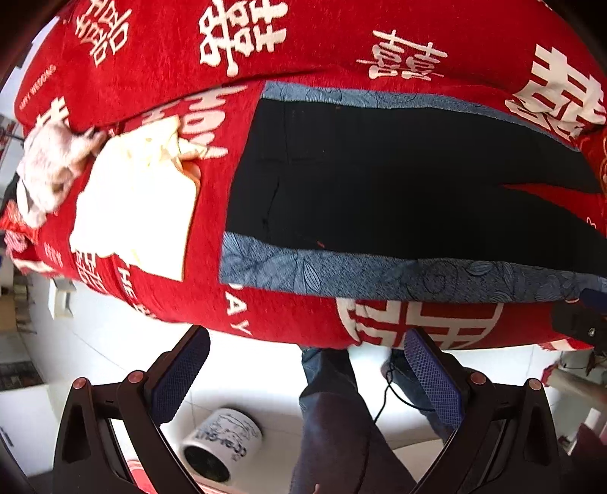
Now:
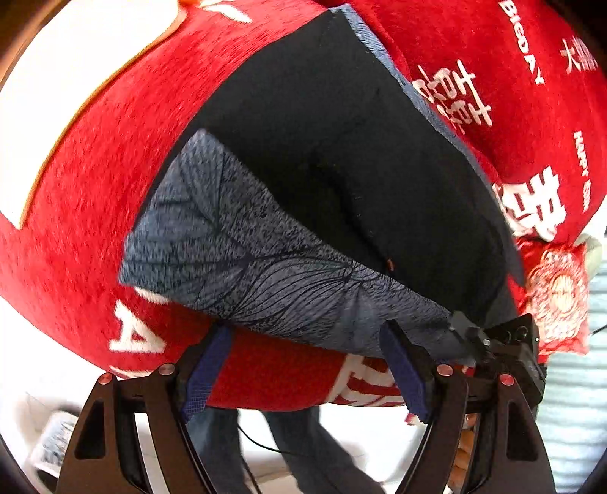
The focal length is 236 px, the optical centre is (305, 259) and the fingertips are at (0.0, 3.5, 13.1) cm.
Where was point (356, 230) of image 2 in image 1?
[295, 235]
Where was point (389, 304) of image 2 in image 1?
[322, 265]
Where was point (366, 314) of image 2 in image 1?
[310, 272]
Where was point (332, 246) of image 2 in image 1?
[285, 247]
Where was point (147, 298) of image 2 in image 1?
[234, 287]
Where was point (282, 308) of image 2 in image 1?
[272, 278]
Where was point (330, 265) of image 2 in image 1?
[286, 255]
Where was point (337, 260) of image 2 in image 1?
[289, 252]
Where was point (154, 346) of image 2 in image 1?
[243, 307]
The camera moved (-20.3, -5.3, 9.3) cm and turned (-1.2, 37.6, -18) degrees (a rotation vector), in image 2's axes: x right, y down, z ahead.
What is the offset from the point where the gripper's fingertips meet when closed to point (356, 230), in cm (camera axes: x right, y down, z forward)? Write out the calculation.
In image 1: (295, 235)
Lens distortion: small
Corrected for the turn = (295, 235) rotated by (1.2, -37.6, 18) degrees = (123, 190)
Disparity in x = 123 - 356 = -233 px
Pixels from centre = 123 - 305 = -182 px
Depth = (focal length * move right - pixels from centre * move ahead) / disparity = (236 * (-20.3) - (-182) * 9.3) / (-233) = (-4790.8 - (-1692.6)) / (-233) = -3098.2 / (-233) = 13.3 cm
Right of the camera = (x - centre x) * depth / focal length = (356 - 305) * 13.3 / 236 = 2.9 cm
Down from the camera = (y - centre y) * depth / focal length = (230 - 259) * 13.3 / 236 = -1.6 cm
From the fingertips = (right, down, depth) - fingertips = (2.9, -1.6, 13.3) - (0.0, 3.5, 13.1) = (2.9, -5.1, 0.2) cm
Between the fingers? no
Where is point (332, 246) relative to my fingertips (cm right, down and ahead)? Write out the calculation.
In image 1: (285, 247)
Lens distortion: small
Corrected for the turn = (285, 247) rotated by (1.2, -37.6, 18) degrees = (101, 199)
Disparity in x = 101 - 332 = -231 px
Pixels from centre = 101 - 305 = -204 px
Depth = (focal length * move right - pixels from centre * move ahead) / disparity = (236 * (-20.3) - (-204) * 9.3) / (-231) = (-4790.8 - (-1897.2)) / (-231) = -2893.6 / (-231) = 12.5 cm
Right of the camera = (x - centre x) * depth / focal length = (332 - 305) * 12.5 / 236 = 1.4 cm
Down from the camera = (y - centre y) * depth / focal length = (246 - 259) * 12.5 / 236 = -0.7 cm
From the fingertips = (right, down, depth) - fingertips = (1.4, -0.7, 12.5) - (0.0, 3.5, 13.1) = (1.4, -4.2, -0.6) cm
Between the fingers? no
